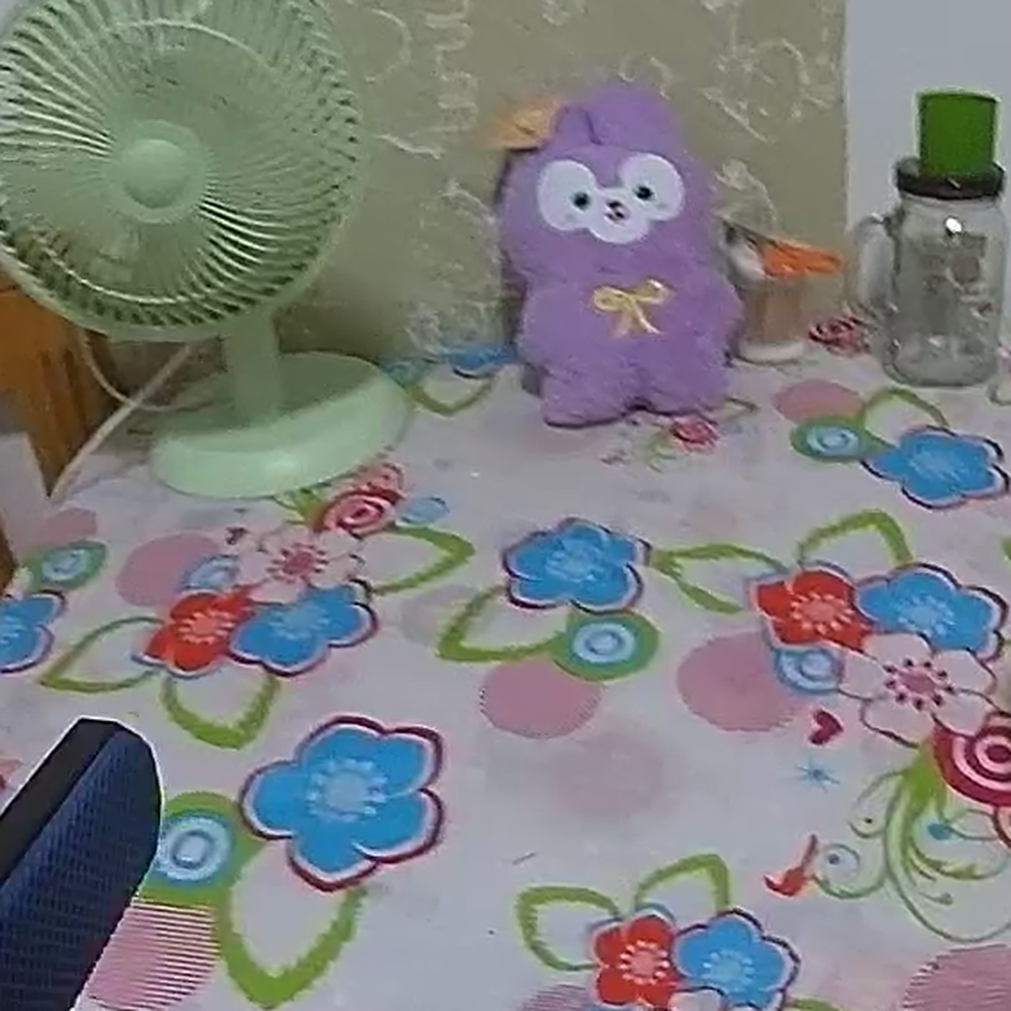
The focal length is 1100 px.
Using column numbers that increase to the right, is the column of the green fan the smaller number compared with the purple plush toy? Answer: yes
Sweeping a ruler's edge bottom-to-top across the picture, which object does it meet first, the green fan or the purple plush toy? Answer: the purple plush toy
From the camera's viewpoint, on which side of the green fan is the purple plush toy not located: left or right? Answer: left
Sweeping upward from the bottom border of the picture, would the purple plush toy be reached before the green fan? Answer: yes
